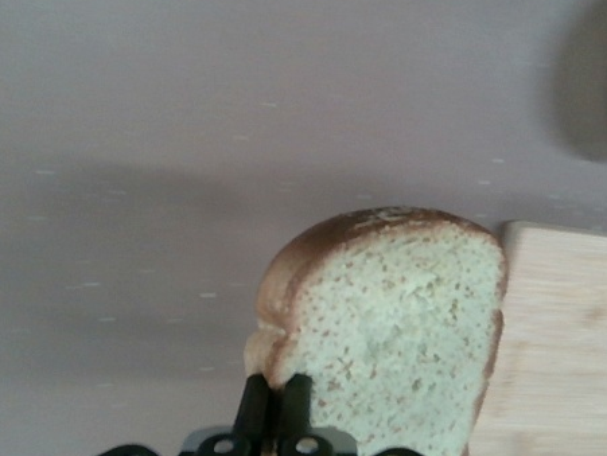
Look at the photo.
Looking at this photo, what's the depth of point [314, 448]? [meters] 0.117 meters
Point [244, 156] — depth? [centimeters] 32.6 centimeters
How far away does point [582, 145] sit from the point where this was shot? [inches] 14.0 inches
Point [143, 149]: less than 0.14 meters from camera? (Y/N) N
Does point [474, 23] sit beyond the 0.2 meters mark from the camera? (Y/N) Y
